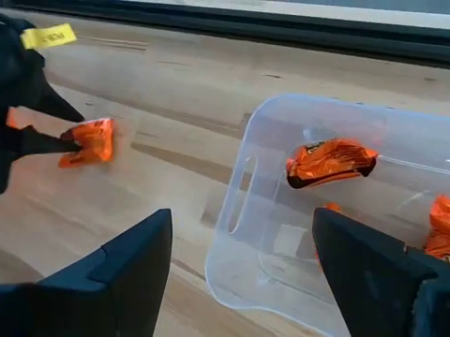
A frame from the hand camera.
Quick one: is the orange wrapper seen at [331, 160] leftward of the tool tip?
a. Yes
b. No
b

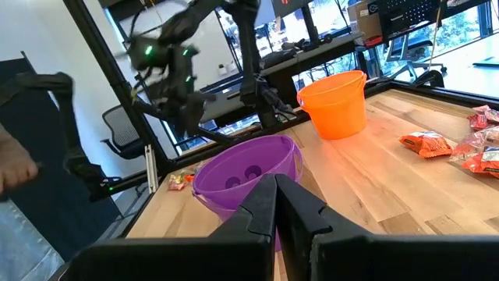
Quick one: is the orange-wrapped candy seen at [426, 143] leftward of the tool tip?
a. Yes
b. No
b

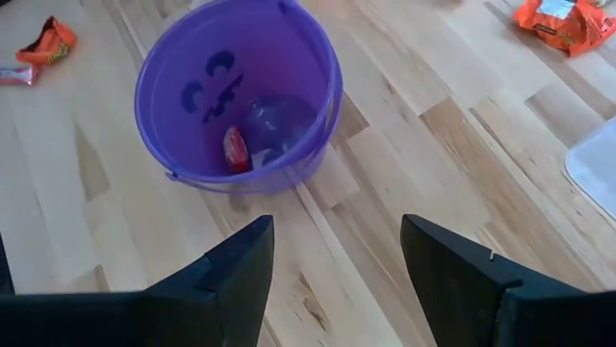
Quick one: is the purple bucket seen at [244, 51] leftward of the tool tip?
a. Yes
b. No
a

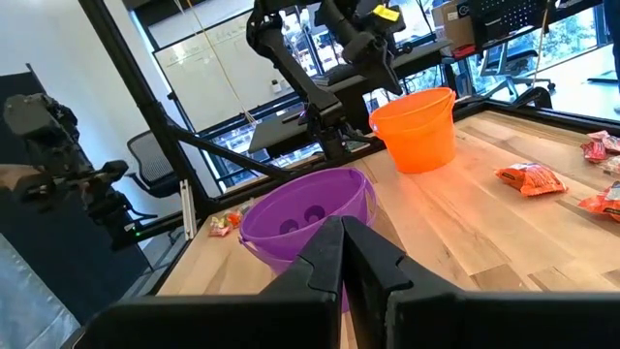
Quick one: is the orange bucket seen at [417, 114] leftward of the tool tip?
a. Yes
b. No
b

